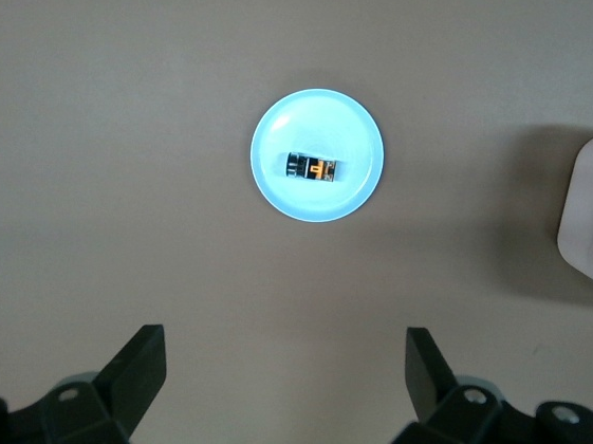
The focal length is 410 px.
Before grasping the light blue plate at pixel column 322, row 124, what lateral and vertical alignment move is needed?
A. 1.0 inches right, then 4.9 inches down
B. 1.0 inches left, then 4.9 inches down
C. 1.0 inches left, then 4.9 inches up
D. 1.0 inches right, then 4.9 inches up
D
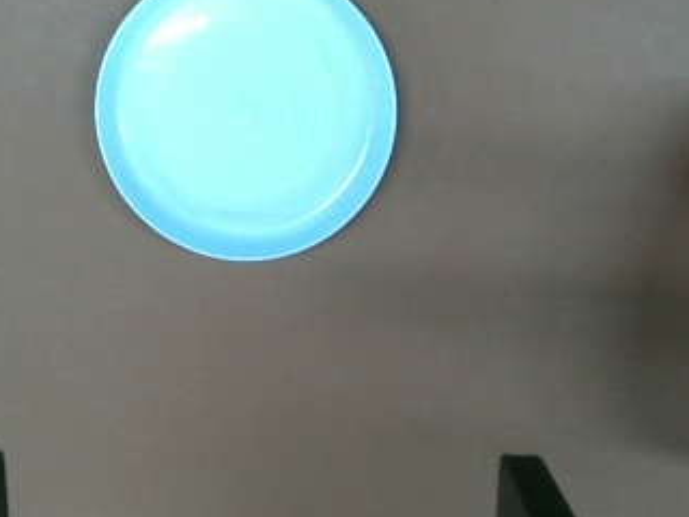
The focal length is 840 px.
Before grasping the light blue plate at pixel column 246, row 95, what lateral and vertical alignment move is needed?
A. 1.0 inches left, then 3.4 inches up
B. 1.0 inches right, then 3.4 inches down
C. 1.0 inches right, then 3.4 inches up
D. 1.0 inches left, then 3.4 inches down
A
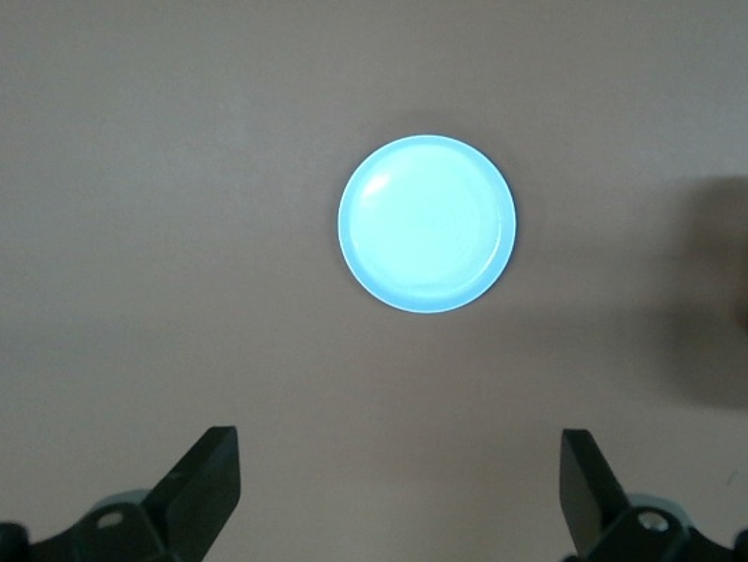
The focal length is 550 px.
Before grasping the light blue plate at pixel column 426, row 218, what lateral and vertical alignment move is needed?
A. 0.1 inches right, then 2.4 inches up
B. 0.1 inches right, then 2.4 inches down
A
